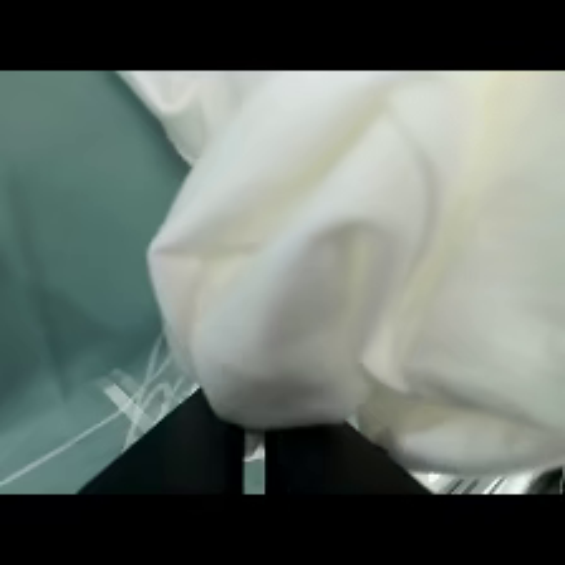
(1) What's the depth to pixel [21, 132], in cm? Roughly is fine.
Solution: 13cm
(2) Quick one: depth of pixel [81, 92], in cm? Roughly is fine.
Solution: 14cm
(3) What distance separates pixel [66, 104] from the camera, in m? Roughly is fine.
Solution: 0.14m
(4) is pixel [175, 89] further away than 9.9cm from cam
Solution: yes
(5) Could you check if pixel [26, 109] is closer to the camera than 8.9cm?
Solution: no
